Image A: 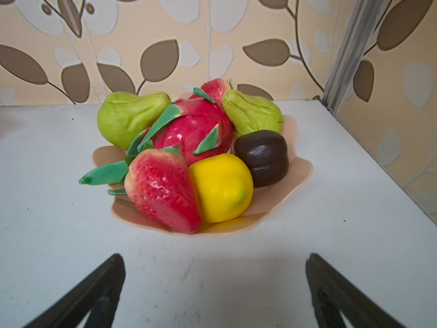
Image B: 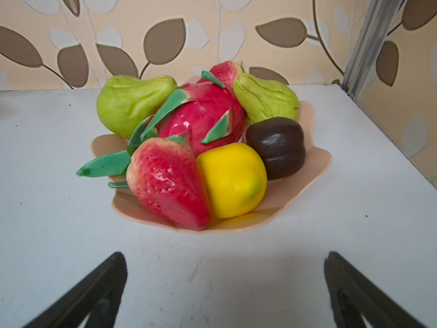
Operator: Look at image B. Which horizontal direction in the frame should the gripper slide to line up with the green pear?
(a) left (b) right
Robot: (a)
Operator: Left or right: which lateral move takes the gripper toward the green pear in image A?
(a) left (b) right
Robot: (a)
